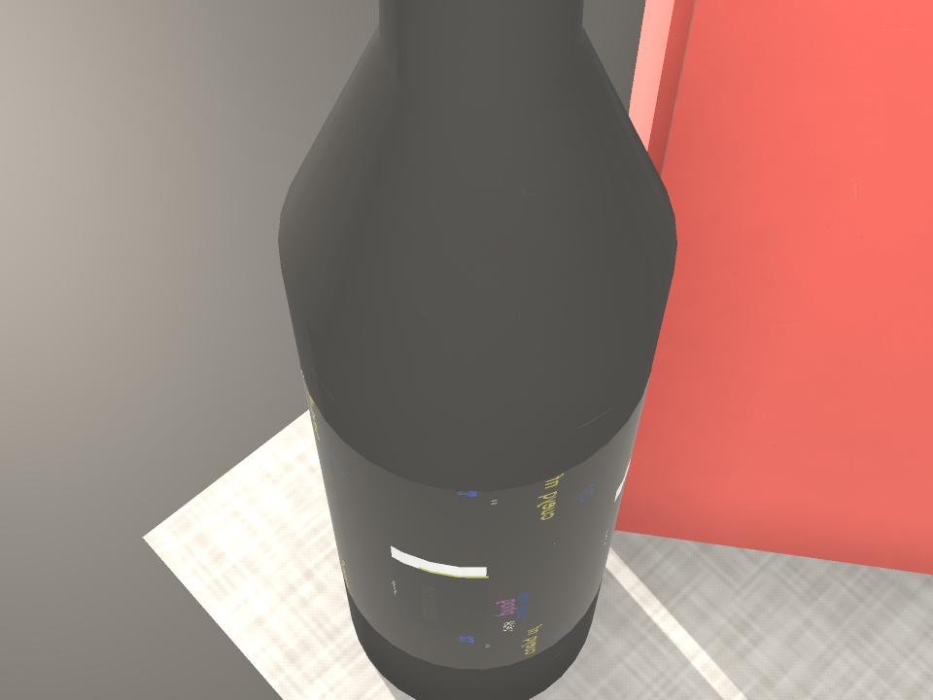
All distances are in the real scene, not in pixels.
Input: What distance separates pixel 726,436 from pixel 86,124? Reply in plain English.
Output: In the real scene, pixel 726,436 and pixel 86,124 are separated by 28.5 cm, point to point.
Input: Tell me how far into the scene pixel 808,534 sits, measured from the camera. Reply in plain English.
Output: The distance from the camera to pixel 808,534 comes out to 40.4 cm.
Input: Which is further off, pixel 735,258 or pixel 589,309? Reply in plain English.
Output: Of pixel 735,258 and pixel 589,309, the one sitting further away is pixel 735,258.
